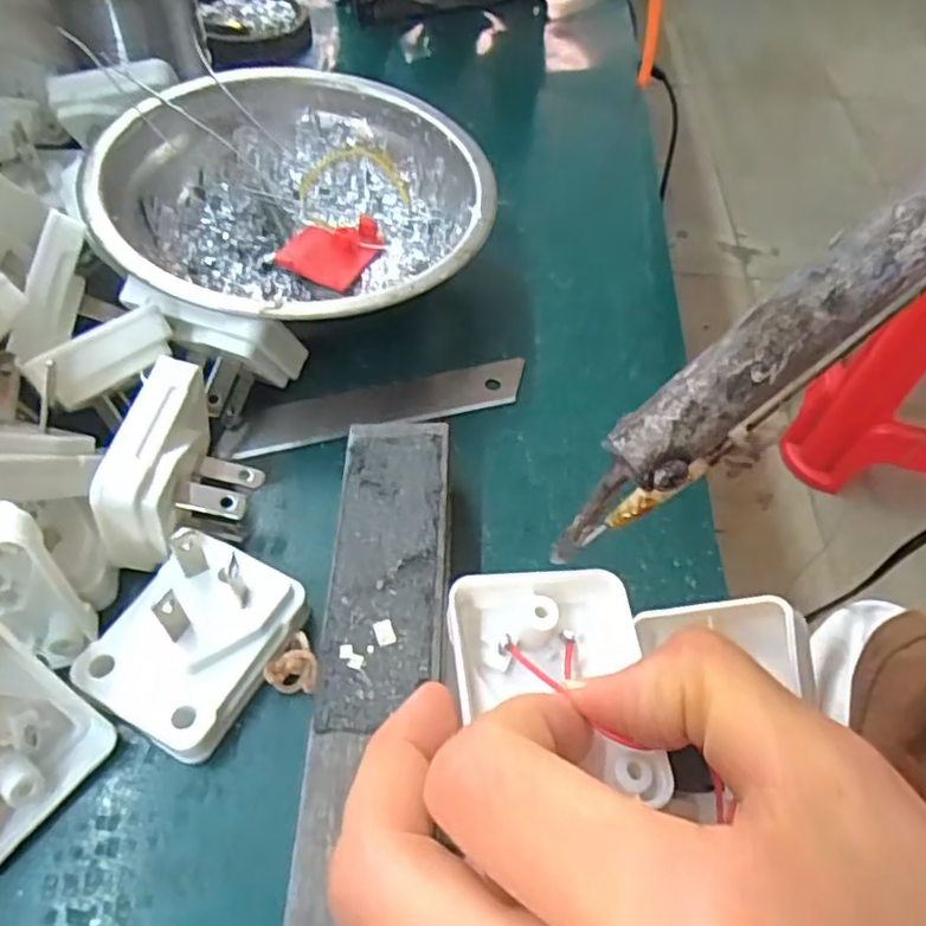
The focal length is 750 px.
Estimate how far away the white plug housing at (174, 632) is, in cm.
18.2
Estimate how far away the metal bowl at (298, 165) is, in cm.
26.0
